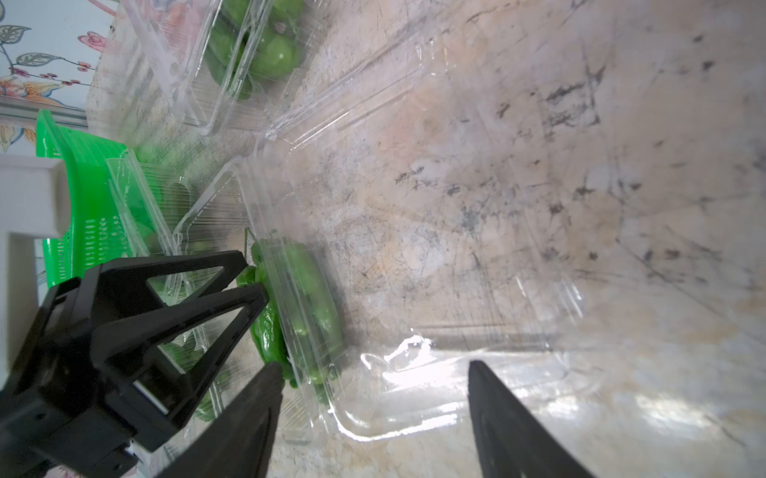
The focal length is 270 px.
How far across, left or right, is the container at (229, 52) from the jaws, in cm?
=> Left by 10.8 centimeters.
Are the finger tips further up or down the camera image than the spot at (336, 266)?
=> Down.
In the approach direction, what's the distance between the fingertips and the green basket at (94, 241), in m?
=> 0.218 meters.
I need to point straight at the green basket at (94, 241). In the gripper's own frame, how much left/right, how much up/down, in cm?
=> Left by 34.1 centimeters, down by 7.0 centimeters.
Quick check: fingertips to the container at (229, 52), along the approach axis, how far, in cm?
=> 16.7 centimeters.
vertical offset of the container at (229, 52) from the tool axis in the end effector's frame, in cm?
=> Up by 10.8 centimeters.
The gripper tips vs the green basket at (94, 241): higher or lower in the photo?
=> Lower.
